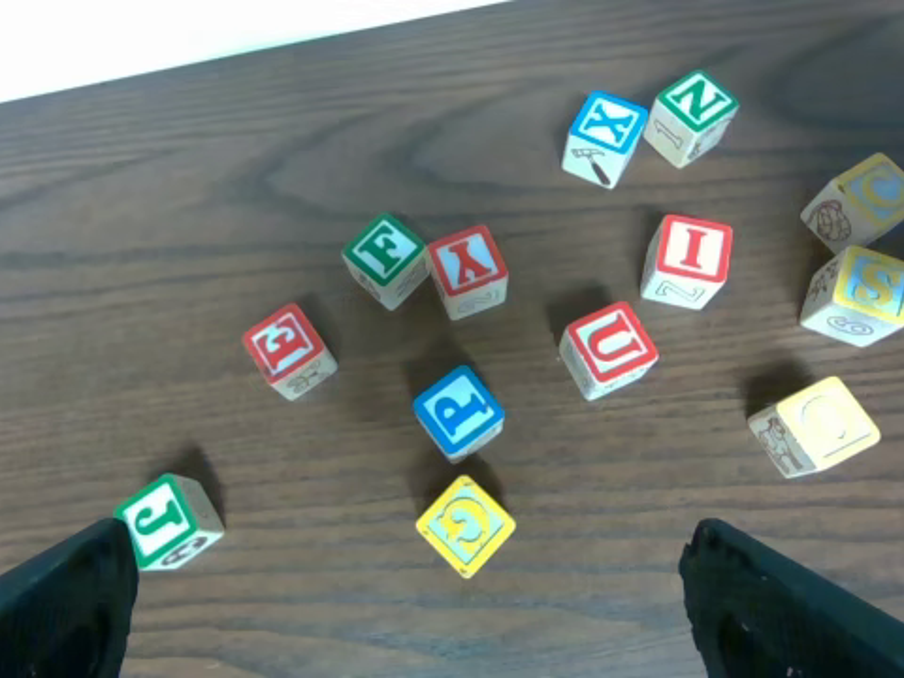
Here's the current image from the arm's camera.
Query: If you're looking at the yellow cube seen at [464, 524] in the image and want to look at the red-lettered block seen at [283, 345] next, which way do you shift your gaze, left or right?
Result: Left.
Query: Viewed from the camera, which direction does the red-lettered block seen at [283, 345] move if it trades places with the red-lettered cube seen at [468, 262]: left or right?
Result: Right.
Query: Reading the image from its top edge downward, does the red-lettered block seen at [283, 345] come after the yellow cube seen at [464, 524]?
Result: No.
